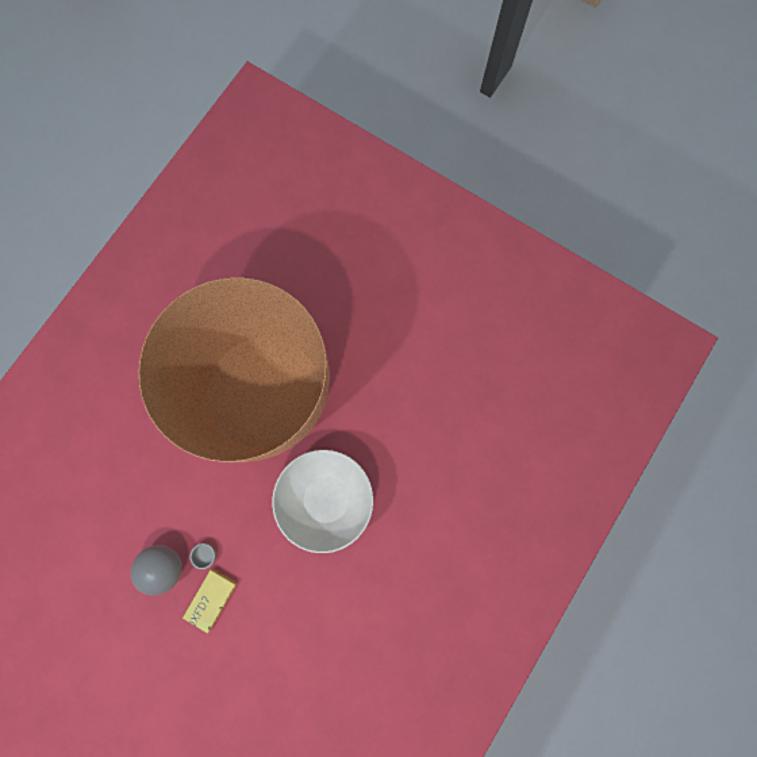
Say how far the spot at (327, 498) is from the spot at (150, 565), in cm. 28cm.
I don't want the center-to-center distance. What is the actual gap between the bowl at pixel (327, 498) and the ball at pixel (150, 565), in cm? 16cm.
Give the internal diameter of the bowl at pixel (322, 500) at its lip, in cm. 15cm.
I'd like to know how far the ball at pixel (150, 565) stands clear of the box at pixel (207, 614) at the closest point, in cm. 3cm.
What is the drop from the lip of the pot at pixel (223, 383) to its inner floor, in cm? 21cm.
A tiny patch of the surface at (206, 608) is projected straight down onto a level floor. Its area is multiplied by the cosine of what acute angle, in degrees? 0 degrees.
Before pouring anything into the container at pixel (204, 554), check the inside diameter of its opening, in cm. 3cm.
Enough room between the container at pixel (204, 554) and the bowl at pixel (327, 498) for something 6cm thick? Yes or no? Yes.
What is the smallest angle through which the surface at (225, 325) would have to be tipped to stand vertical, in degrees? 12 degrees.
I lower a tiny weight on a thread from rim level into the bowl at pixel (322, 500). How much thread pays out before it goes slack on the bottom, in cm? 6cm.
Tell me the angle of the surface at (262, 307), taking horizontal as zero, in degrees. 82 degrees.
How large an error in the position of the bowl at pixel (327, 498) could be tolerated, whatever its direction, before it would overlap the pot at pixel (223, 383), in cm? 2cm.
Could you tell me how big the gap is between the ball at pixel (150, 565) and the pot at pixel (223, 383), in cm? 17cm.
